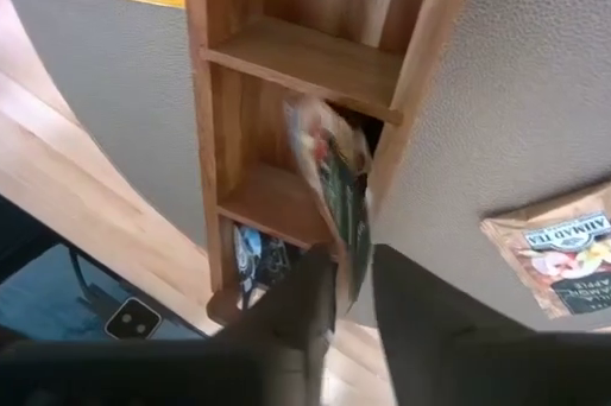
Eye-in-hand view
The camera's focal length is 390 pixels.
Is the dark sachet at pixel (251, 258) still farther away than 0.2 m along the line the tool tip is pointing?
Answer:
No
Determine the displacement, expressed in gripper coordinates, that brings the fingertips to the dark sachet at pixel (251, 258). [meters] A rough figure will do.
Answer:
left by 0.04, down by 0.05, forward by 0.08
